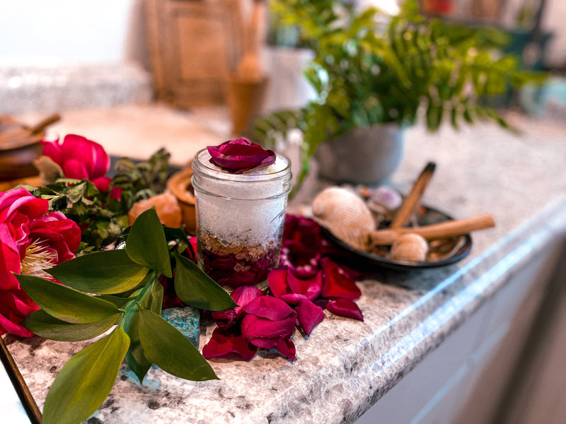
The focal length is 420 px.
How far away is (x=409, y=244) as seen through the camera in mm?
496

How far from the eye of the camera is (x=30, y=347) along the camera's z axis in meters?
0.36

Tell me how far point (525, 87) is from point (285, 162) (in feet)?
5.39

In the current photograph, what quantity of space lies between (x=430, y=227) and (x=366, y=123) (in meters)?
0.25

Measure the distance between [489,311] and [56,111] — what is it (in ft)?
3.55

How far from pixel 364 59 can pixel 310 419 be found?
58 centimetres

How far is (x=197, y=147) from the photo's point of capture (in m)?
0.93

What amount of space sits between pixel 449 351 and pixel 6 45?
3.70 feet

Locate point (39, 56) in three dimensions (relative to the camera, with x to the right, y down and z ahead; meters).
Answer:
(-0.60, -0.39, 1.04)

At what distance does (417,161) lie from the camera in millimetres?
1029

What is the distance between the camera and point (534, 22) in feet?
5.65

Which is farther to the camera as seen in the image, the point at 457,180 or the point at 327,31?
the point at 457,180

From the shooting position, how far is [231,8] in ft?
4.20

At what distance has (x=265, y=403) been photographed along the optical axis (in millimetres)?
333

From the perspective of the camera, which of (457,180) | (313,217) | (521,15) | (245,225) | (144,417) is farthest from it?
(521,15)

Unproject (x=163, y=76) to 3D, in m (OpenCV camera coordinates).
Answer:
(-0.34, -0.39, 1.20)

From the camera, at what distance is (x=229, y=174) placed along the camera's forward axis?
0.36 m

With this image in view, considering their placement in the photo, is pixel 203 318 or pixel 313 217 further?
pixel 313 217

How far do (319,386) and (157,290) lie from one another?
0.53ft

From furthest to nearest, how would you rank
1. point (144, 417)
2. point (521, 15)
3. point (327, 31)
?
point (521, 15) > point (327, 31) > point (144, 417)

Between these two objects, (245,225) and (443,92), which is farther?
(443,92)

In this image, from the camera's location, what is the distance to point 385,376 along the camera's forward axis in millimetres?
397

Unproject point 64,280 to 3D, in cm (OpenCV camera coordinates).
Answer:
(-17, 5, 33)
